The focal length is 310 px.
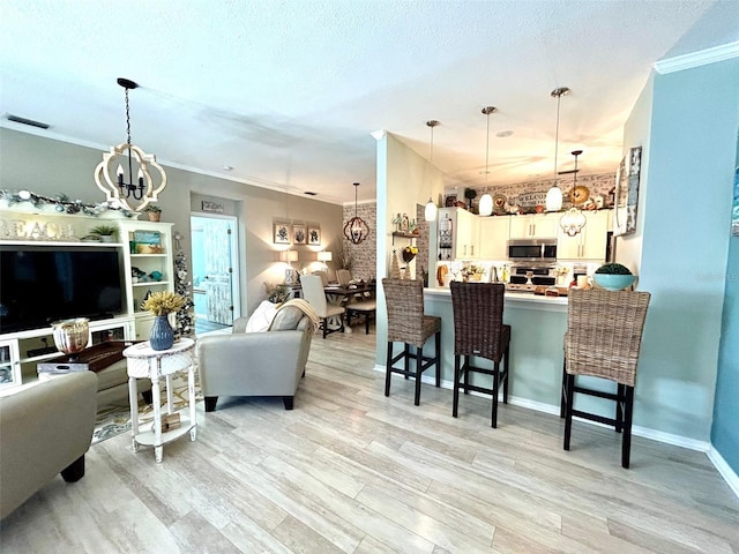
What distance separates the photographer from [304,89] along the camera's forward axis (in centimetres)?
255

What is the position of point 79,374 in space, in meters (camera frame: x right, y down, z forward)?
(-1.71, 0.57, 1.80)

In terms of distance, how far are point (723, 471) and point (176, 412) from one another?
3.81 meters

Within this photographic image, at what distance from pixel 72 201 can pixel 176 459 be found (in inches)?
136

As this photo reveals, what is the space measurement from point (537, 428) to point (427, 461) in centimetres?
103

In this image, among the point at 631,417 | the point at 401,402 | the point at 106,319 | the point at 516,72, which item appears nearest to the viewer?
the point at 631,417

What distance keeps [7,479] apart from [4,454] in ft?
0.41

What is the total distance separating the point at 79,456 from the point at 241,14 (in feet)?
9.04

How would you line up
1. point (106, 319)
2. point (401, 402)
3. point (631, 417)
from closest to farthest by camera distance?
point (631, 417) < point (401, 402) < point (106, 319)

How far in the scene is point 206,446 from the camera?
2234 millimetres

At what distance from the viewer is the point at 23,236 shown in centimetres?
319

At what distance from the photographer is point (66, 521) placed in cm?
160

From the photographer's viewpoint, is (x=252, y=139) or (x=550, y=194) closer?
(x=550, y=194)

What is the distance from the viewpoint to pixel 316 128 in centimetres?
338

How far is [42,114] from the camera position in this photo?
10.0 ft

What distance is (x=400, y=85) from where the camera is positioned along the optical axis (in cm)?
249

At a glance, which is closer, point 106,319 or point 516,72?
point 516,72

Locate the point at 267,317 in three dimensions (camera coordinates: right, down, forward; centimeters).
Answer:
(-96, 39, 288)

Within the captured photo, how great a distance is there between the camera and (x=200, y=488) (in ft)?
6.01

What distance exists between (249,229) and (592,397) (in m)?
5.63

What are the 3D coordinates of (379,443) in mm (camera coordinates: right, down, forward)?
(73, 1242, 2281)

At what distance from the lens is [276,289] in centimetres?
636

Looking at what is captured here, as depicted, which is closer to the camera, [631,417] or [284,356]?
[631,417]
